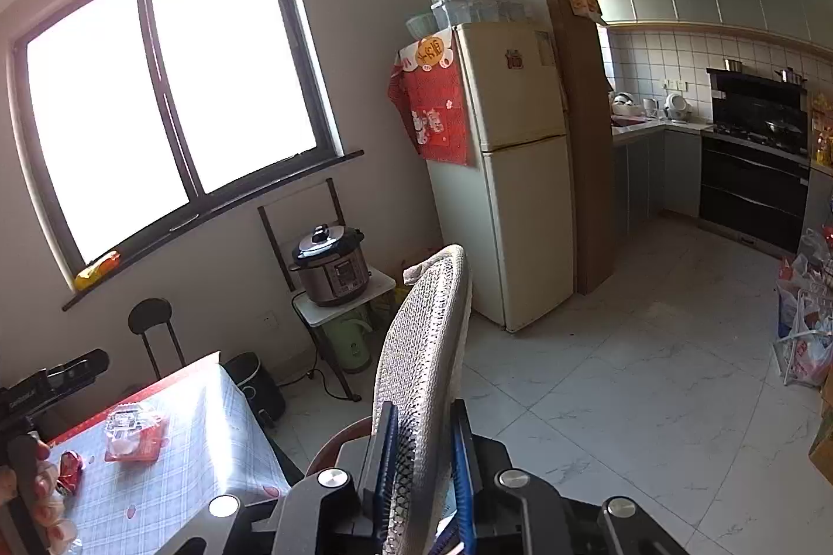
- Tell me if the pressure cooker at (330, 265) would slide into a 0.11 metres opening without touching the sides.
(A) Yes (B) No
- B
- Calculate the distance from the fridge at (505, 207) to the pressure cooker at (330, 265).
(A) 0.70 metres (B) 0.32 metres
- A
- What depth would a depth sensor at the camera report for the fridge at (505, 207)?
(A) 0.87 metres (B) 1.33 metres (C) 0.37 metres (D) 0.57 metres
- B
